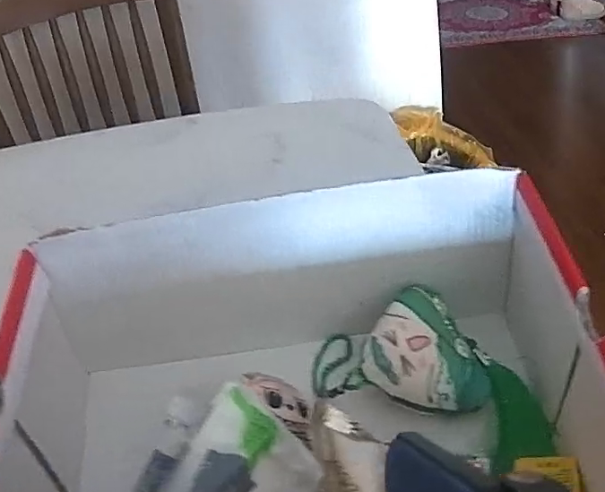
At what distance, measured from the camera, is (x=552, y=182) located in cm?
170.4

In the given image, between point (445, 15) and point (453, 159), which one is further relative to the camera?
point (445, 15)

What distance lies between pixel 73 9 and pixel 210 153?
2.323ft

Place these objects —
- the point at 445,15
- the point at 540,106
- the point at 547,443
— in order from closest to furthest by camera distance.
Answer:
1. the point at 547,443
2. the point at 540,106
3. the point at 445,15

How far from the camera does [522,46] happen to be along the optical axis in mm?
2311

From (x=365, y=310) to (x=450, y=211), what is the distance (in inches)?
3.08

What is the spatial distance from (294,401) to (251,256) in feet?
0.262

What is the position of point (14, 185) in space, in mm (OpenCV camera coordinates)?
(-262, -58, 576)

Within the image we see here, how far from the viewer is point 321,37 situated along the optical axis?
129.0 centimetres

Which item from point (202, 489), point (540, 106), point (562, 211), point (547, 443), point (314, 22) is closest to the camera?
point (202, 489)

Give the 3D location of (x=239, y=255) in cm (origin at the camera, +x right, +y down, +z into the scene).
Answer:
(-3.3, 0.5, 35.6)

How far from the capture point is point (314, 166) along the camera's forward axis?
54.8 cm

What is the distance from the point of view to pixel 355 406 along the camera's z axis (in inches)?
13.87

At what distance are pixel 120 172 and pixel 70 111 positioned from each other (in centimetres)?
76.4

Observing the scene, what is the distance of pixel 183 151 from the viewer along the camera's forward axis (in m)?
0.585

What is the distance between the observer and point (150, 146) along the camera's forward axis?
59.8 centimetres

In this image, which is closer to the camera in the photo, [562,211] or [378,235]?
[378,235]

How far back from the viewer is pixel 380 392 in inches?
14.09

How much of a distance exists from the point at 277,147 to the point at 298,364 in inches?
9.64

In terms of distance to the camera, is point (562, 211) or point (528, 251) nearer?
point (528, 251)

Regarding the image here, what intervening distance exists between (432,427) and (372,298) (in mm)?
82

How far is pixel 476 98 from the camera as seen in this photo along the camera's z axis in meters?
2.066

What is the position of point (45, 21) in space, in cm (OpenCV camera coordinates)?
(-45.0, -41.5, 110.2)
